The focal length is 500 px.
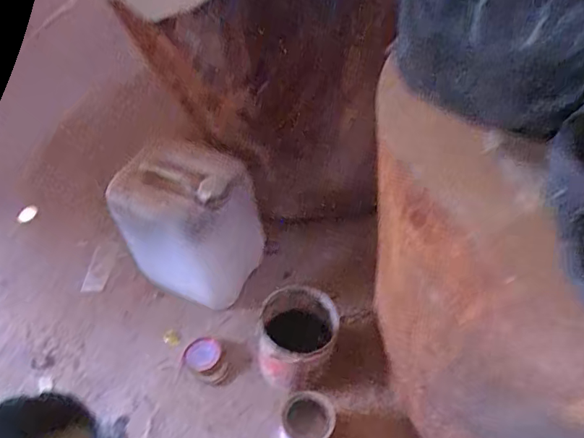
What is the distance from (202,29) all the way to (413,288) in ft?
1.97

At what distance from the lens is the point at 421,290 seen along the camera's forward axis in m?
0.76

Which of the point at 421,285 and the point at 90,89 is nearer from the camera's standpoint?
the point at 421,285

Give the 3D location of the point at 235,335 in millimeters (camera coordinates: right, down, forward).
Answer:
(-141, 291, 1250)

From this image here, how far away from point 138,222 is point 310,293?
41.6cm

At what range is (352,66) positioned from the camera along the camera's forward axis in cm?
88.8

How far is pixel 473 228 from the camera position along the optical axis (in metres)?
0.56

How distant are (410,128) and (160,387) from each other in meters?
0.82

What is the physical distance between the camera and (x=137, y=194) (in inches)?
44.10

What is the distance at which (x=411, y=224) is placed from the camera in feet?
2.27

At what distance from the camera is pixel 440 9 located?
0.53 meters

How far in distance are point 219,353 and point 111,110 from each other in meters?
1.02

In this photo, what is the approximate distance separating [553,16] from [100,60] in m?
1.72

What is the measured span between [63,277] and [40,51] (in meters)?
0.96

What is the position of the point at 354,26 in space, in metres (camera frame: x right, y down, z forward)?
(0.102, -0.313, 0.809)

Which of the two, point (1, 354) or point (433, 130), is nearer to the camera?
point (433, 130)

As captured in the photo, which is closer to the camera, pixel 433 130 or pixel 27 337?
pixel 433 130

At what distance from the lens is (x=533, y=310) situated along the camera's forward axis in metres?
0.53

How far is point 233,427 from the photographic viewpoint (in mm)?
1125

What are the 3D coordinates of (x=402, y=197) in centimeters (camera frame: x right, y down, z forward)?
(15.3, -2.9, 68.8)

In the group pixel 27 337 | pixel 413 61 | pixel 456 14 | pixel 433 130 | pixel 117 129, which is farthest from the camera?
pixel 117 129

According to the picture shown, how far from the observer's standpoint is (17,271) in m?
1.41

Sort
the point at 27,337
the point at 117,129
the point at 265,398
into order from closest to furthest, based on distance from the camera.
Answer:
1. the point at 265,398
2. the point at 27,337
3. the point at 117,129
